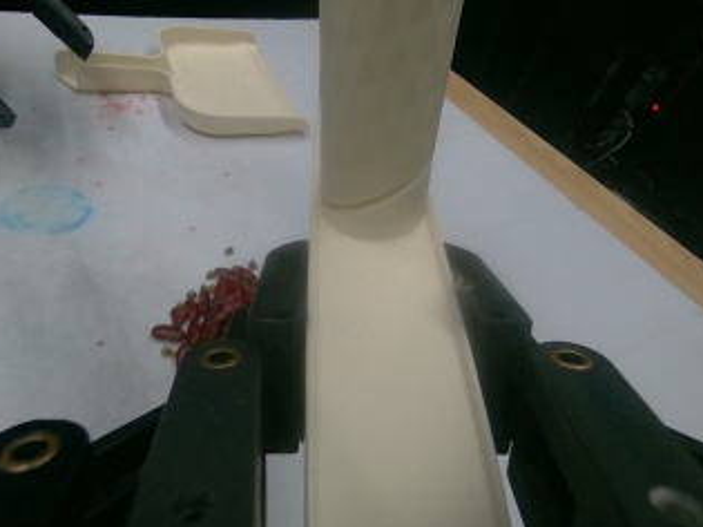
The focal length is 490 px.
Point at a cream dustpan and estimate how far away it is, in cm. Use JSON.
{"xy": [206, 70], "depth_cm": 44.9}
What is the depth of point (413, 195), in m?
0.099
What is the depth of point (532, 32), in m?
1.342
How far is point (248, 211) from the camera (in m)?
0.324
